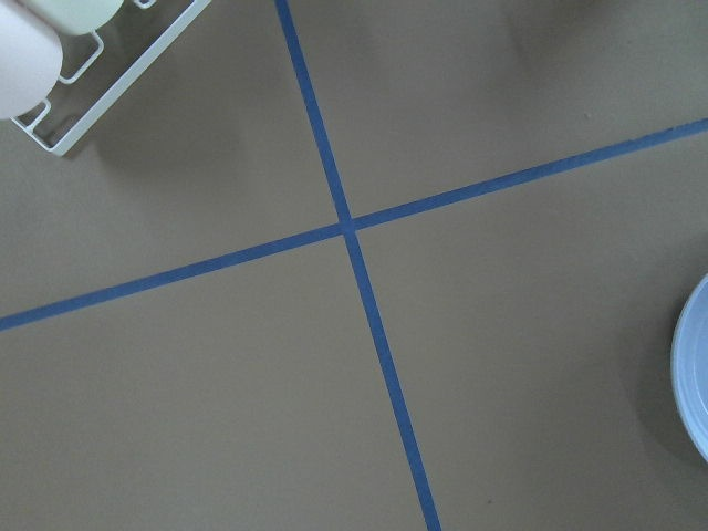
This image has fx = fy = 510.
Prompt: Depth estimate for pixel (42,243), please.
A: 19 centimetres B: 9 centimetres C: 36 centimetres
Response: C

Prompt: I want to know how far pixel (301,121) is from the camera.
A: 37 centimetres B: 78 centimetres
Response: A

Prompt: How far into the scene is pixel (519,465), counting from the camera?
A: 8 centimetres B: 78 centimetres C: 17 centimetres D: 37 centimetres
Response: D

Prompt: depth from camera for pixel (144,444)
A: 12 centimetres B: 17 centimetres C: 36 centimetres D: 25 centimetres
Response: C

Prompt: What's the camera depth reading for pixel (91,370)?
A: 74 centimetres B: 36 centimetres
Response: B

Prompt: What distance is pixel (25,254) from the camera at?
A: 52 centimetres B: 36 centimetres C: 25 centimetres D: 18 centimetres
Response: B

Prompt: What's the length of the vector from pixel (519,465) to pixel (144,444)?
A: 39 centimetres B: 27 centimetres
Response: B

